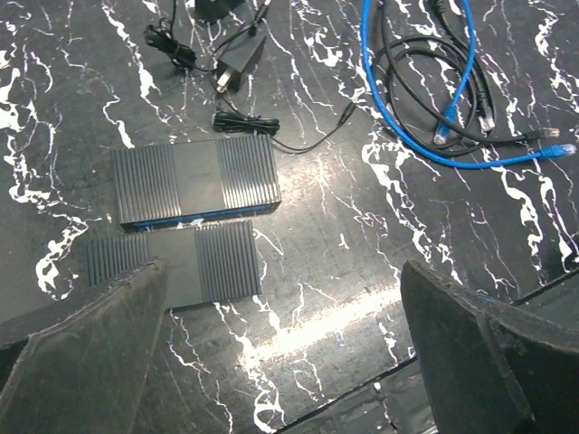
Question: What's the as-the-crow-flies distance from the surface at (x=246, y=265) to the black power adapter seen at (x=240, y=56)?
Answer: 190 mm

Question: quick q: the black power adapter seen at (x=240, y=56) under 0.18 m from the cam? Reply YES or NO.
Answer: NO

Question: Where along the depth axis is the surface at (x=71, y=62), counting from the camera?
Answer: 359 mm

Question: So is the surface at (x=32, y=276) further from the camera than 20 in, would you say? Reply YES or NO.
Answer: NO

